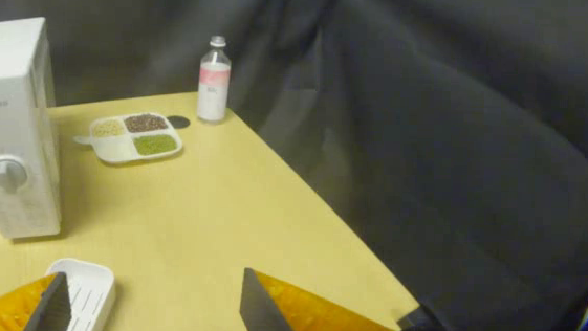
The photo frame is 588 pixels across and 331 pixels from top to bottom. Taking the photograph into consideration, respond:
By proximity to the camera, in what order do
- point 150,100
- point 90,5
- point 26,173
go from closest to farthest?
point 26,173 < point 90,5 < point 150,100

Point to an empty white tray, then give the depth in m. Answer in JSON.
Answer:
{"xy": [83, 311], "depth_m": 0.269}

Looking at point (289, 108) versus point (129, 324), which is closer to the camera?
point (129, 324)

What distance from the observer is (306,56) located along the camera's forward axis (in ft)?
3.12

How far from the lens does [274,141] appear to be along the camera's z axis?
1.05 meters

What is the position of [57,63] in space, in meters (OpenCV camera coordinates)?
(-0.469, -0.244, 0.531)

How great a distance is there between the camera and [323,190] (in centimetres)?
113.6

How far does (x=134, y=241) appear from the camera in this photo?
38.0 centimetres

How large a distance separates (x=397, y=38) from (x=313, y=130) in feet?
1.38

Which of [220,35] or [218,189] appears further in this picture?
[220,35]

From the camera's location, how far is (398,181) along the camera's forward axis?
3.055 ft

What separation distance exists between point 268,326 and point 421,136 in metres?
0.82

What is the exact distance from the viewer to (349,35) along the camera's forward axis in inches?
35.14

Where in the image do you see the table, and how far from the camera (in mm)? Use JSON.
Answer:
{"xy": [212, 227], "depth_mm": 440}

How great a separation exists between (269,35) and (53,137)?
62.0 cm

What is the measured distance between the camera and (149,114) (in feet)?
2.08

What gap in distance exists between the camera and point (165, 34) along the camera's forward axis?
654mm

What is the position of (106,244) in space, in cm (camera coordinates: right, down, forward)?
(-22.3, 11.8, 36.0)

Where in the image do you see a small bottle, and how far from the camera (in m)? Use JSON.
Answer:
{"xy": [214, 79], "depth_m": 0.624}

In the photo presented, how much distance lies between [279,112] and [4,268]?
2.820 ft
